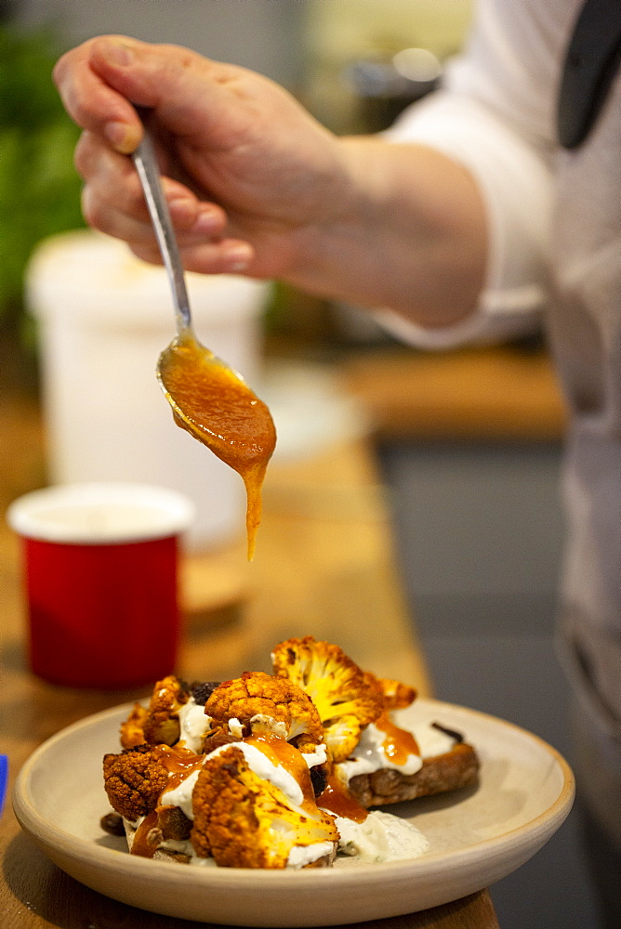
Determine the distance from the roasted cauliflower floret at [256, 819] to the white plastic container at [122, 380]. Give it in m.
Answer: 0.473 meters
Estimate depth: the metal spoon at [203, 372]. Give it in m.
Answer: 0.684 meters
Am I right that the white plastic container at [122, 380] is closer to the camera than the roasted cauliflower floret at [256, 819], or not?
Answer: no
